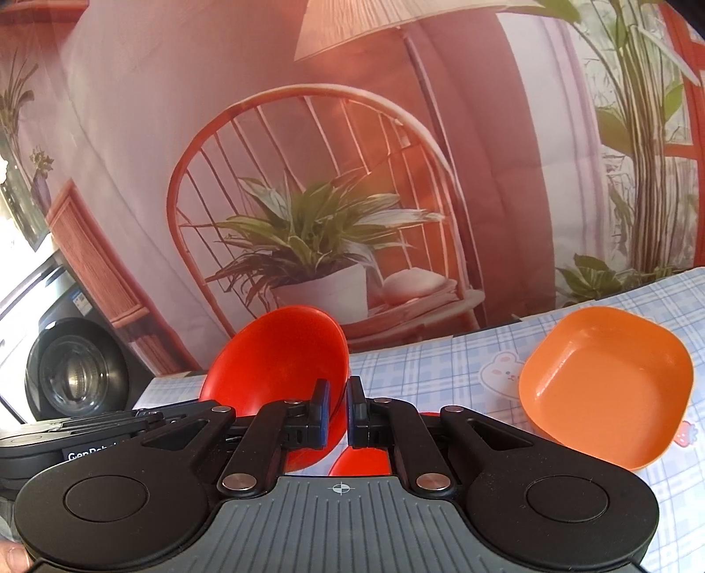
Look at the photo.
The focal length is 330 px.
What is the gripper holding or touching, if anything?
A red bowl

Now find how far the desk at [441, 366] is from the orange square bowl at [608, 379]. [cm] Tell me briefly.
17.3 centimeters

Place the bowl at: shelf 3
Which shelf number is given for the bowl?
Shelf 3

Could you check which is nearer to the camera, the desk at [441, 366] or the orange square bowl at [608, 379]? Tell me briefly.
The orange square bowl, I think.

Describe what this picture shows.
A black robot gripper is over a table with a checked cloth, with red and orange bowls in front of a backdrop printed with a chair and plants.

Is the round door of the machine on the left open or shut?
The round door is shut.

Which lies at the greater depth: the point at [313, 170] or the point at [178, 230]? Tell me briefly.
I think the point at [178, 230].

